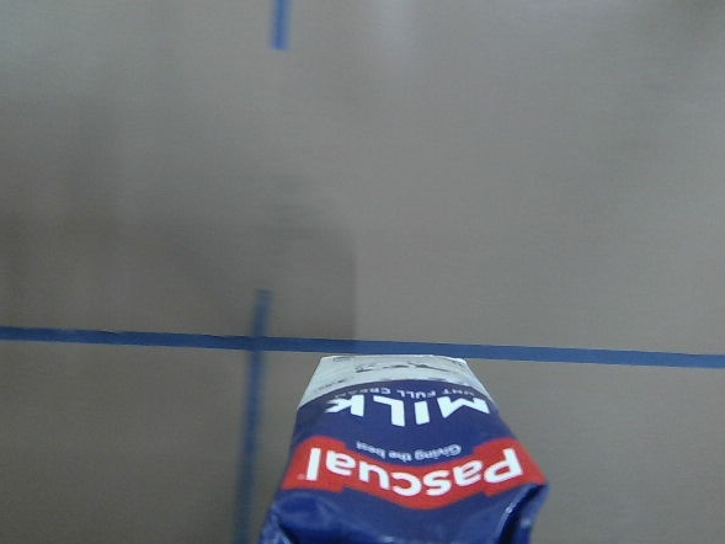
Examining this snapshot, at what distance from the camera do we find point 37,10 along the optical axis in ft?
1.295

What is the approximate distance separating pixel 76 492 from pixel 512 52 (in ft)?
1.397

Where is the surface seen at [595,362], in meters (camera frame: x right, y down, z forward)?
(0.159, 0.062, 0.391)

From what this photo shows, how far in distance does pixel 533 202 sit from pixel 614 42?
122 mm

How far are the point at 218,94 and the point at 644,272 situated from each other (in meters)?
0.316

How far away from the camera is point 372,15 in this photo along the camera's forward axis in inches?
15.49

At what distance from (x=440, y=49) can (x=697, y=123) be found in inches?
7.23

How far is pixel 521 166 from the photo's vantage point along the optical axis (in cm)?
39.3

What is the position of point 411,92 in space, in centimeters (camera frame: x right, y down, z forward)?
(3.4, -12.2, 39.3)

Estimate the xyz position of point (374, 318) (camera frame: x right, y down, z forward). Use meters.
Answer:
(0.008, 0.032, 0.392)

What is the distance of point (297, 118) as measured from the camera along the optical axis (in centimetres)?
39.3

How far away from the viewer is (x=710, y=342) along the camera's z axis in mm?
393

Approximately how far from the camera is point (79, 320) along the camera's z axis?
15.48 inches

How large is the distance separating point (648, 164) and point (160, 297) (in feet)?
1.136

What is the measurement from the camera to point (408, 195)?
1.288ft

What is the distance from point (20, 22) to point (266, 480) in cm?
35.8

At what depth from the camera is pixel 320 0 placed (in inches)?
15.49

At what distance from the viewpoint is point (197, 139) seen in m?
0.394
